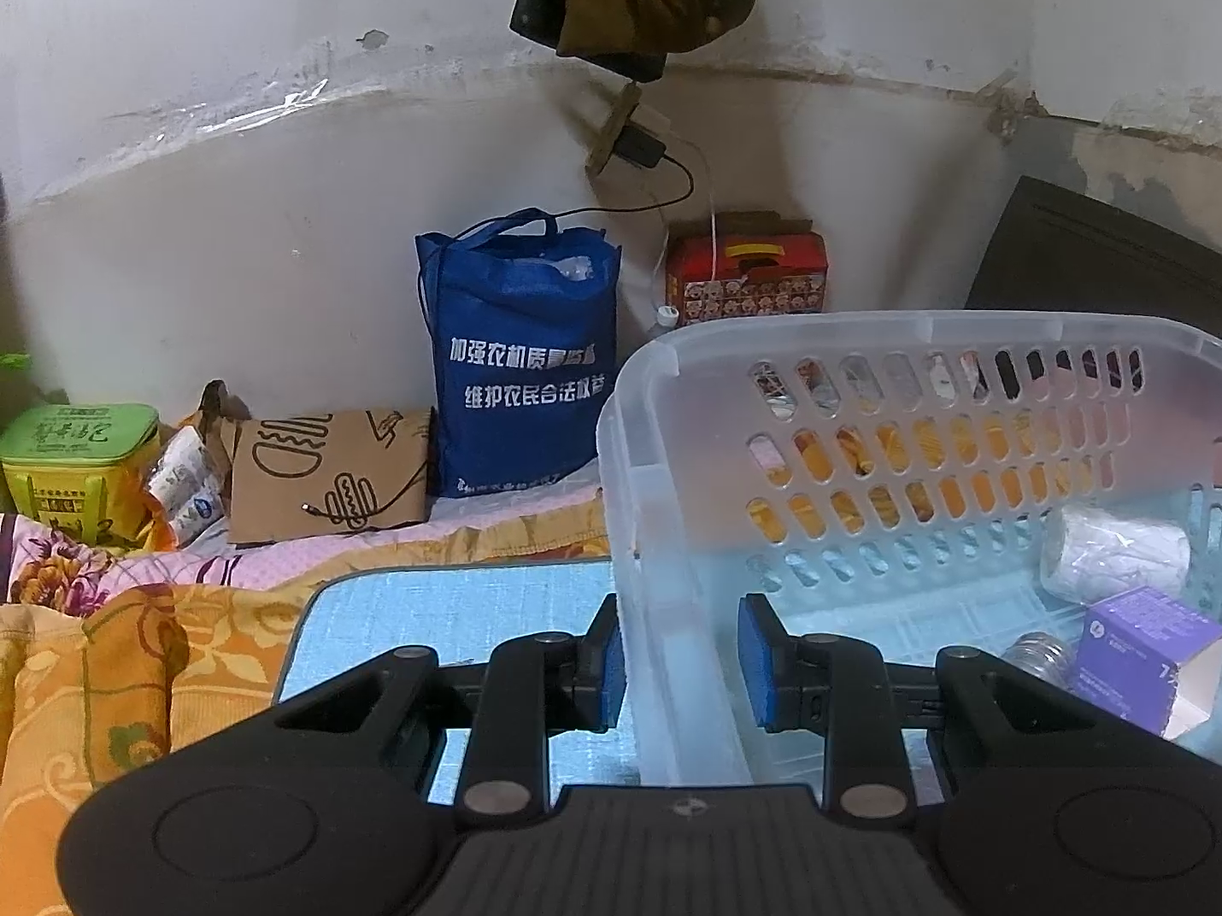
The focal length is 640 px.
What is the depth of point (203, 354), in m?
0.72
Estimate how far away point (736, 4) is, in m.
0.57
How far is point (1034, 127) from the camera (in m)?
1.01
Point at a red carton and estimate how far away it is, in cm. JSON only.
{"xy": [766, 276], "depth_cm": 97.0}
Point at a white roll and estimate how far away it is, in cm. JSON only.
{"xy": [1099, 554], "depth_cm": 22.5}
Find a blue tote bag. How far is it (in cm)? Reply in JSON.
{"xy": [519, 311], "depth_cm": 75.1}
